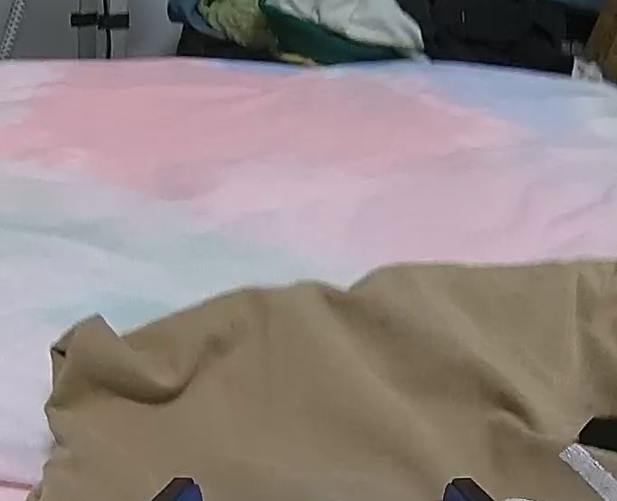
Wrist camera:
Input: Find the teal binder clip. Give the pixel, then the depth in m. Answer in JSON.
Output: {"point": null, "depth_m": null}
Input: From the camera, how far is the tan garment seen at x=364, y=392, in m? A rough figure will do. Answer in JSON.
Output: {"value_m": 0.18}
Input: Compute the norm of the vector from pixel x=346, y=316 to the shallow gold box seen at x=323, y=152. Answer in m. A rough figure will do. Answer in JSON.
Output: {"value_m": null}
